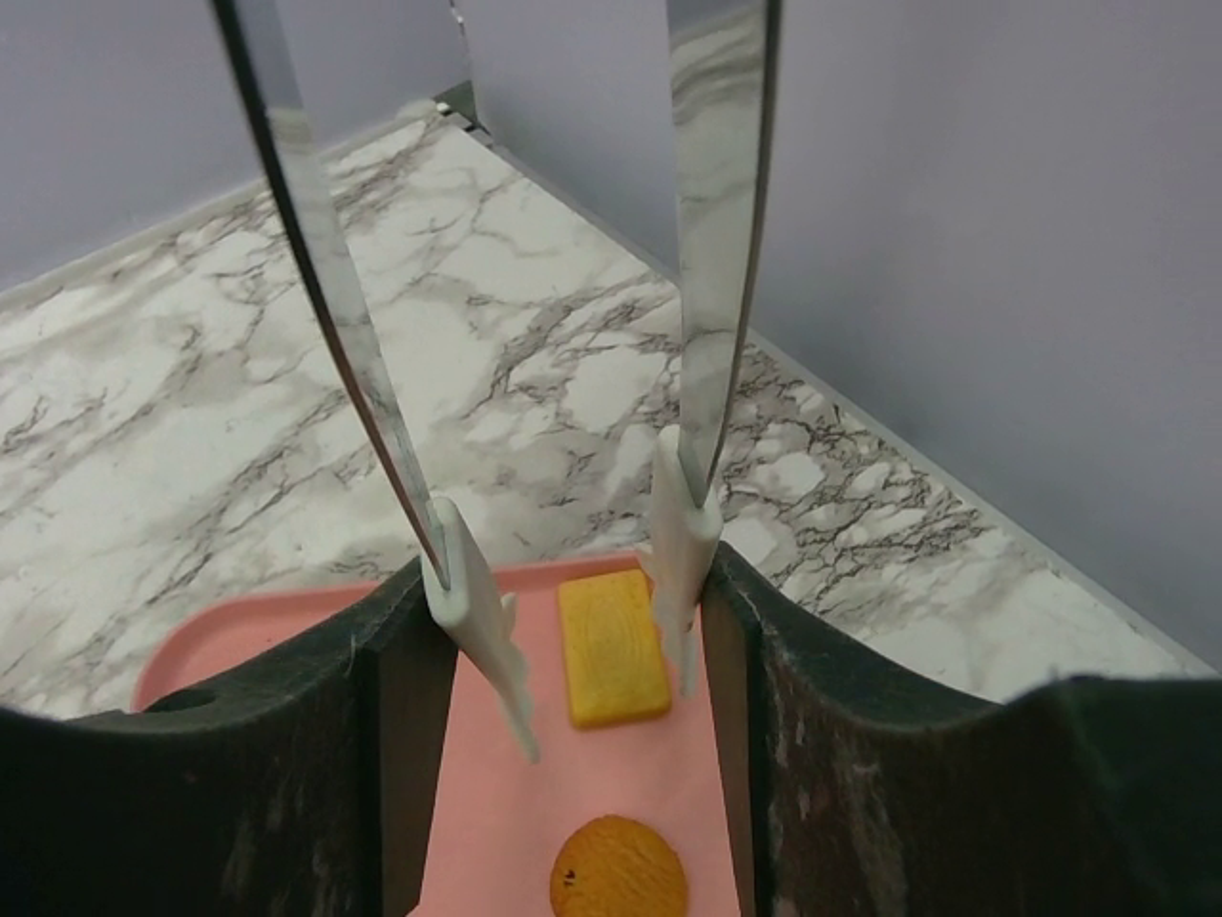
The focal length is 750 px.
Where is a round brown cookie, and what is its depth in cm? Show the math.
Pixel: (617, 870)
Edges: (554, 866), (680, 866)
Size in the image = 680 − 554 = 126 px
Physical size ≈ 4.0 cm
Depth = focal length × physical size / size in the image = 750 × 4.0 / 126 = 23.8 cm
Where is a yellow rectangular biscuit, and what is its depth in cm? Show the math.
Pixel: (617, 677)
Edges: (599, 575), (623, 720)
Size in the image = √((623 − 599)² + (720 − 575)²) = 147 px
Physical size ≈ 5.5 cm
Depth = focal length × physical size / size in the image = 750 × 5.5 / 147 = 28.1 cm
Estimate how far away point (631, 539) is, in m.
0.31
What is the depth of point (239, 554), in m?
0.32
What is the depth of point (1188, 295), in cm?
24.4
